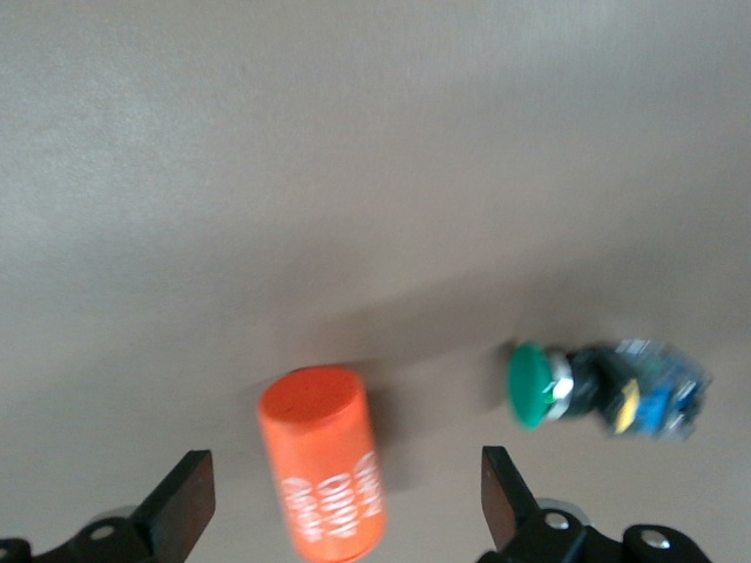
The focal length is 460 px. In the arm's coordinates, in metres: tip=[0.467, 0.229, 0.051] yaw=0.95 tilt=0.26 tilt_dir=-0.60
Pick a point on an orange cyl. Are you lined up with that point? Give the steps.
Orange cyl: at (313, 419)
Going straight down, the gripper lands at: (353, 412)
Gap right in the picture ≈ -0.016 m
Gap up in the picture ≈ 0.002 m
Picture right, in the arm's axes = (cos(yaw), sin(yaw)) = (cos(0.95), sin(0.95)) = (0.582, 0.813)
Picture up, in the arm's axes = (-sin(yaw), cos(yaw)) = (-0.813, 0.582)
Move = gap right × picture right + gap up × picture up = -0.016 × (0.582, 0.813) + 0.002 × (-0.813, 0.582) = (-0.011, -0.012) m
New position = tip + move = (0.467, 0.229) + (-0.011, -0.012) = (0.456, 0.217) m
Distance to move = √((-0.011)² + (-0.012)²) = 0.016 m
Lined up (within 0.02 m)? 0.016 < 0.02, so yes
